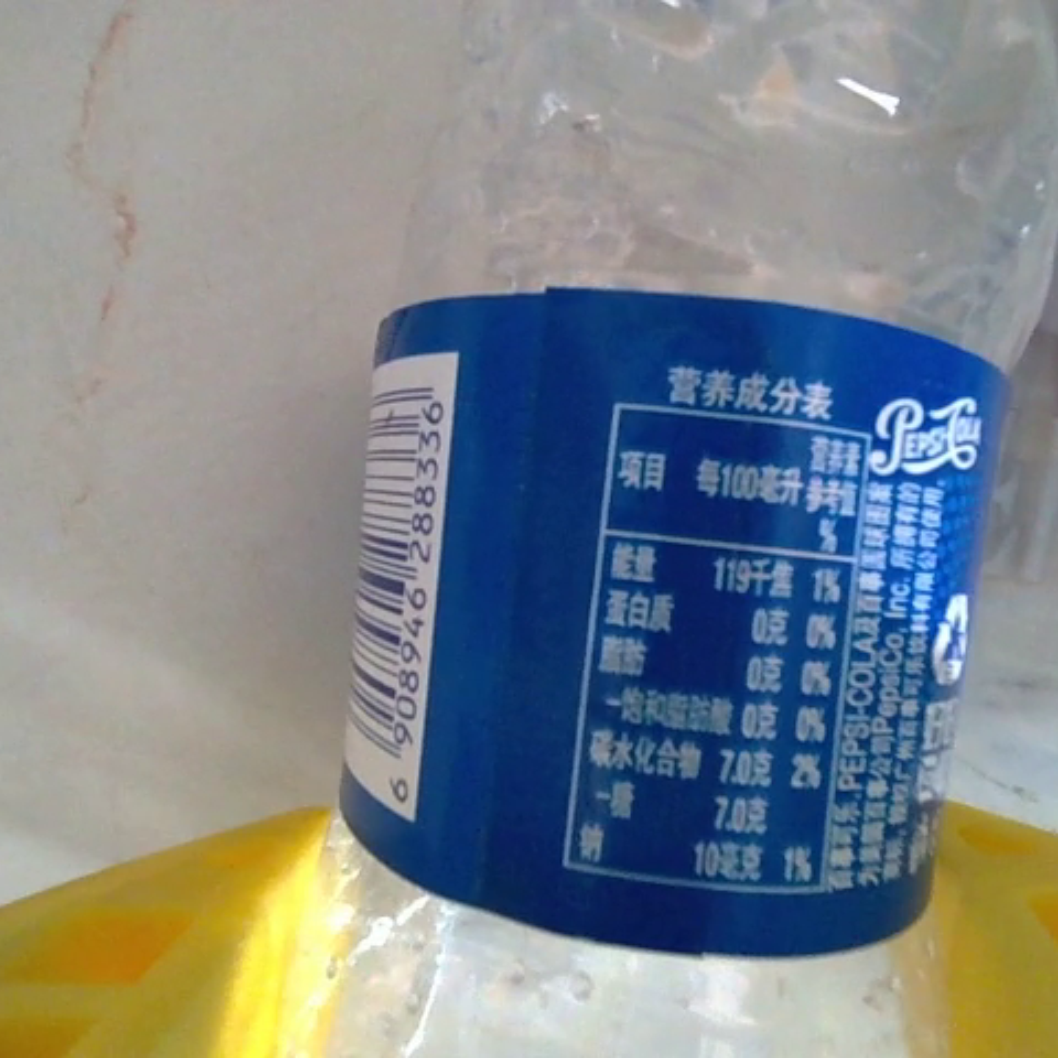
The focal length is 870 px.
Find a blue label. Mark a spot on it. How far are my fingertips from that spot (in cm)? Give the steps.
Where the fingertips would meet: at (610, 850), depth ≈ 9.4 cm
Blue label: at (671, 549), depth ≈ 5.5 cm
Ahead = object depth − fingertip depth = 5.5 − 9.4 = -3.9 cm
Right of the fingertips ≈ 0.3 cm
Down from the fingertips ≈ -3.3 cm
Straight-line distance = √(ahead² + right² + down²) = √((-3.9)² + 0.3² + (-3.3)²) = 5.1 cm
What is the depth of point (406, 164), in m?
0.100
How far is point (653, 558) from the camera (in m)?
0.055
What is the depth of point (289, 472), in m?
0.101
